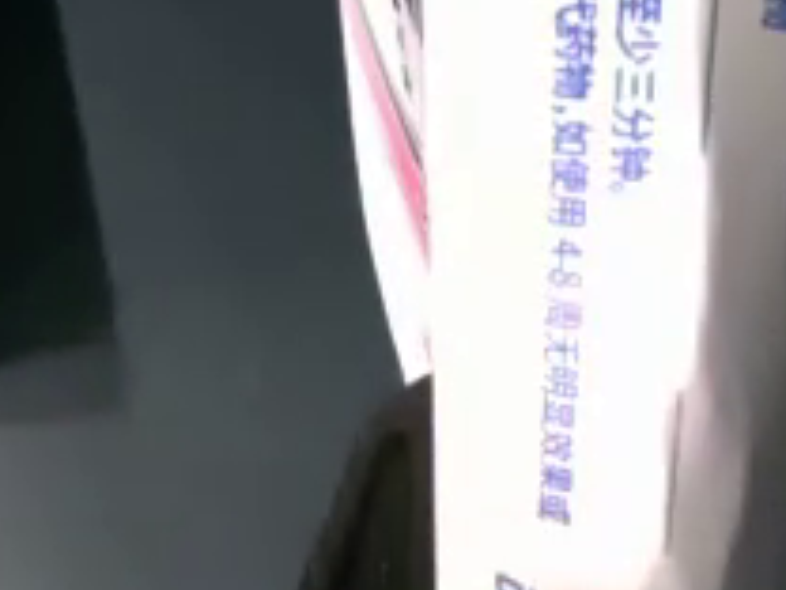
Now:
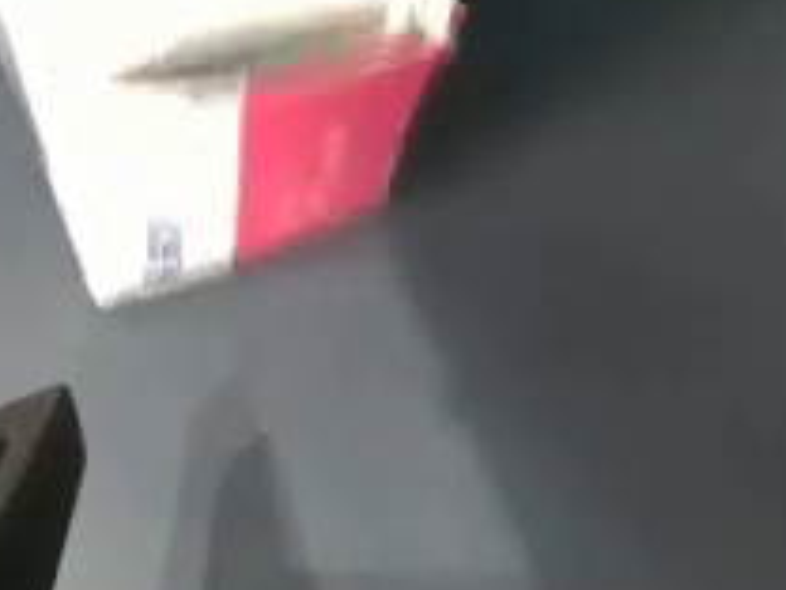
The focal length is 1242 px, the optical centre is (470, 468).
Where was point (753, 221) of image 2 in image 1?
out of view
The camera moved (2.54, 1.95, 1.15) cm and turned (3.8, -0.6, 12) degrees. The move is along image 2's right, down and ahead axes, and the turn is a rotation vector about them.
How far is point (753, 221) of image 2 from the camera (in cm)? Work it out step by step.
In image 1: out of view, so can't triangulate
Depth by eye ≈ 20.1 cm
